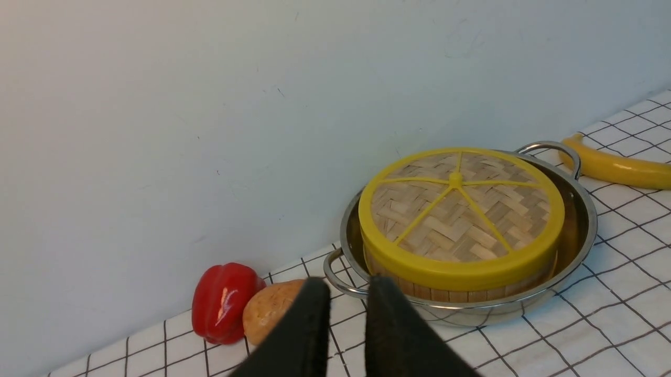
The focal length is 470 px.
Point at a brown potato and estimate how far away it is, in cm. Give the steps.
Location: (271, 301)
Opposite edges: (245, 334), (288, 281)
Apparent size = sqrt((288 - 245)^2 + (334 - 281)^2) = 68 px
Real size: about 7.1 cm
Depth = focal length * real size / apparent size = 470 * 7.1 / 68 = 49.1 cm
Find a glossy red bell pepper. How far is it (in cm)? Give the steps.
Location: (231, 283)
Opposite edges: (207, 340), (240, 264)
Apparent size = sqrt((240 - 207)^2 + (340 - 264)^2) = 83 px
Real size: about 9.0 cm
Depth = focal length * real size / apparent size = 470 * 9.0 / 83 = 51.0 cm
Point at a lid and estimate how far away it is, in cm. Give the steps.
Location: (462, 208)
Opposite edges: (360, 219), (563, 219)
Apparent size = 563 - 360 = 203 px
Real size: about 20.8 cm
Depth = focal length * real size / apparent size = 470 * 20.8 / 203 = 48.2 cm
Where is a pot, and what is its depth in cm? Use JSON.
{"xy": [478, 313], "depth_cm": 44.1}
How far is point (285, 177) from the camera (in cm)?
58.3
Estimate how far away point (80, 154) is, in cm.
48.3
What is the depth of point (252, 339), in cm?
50.8
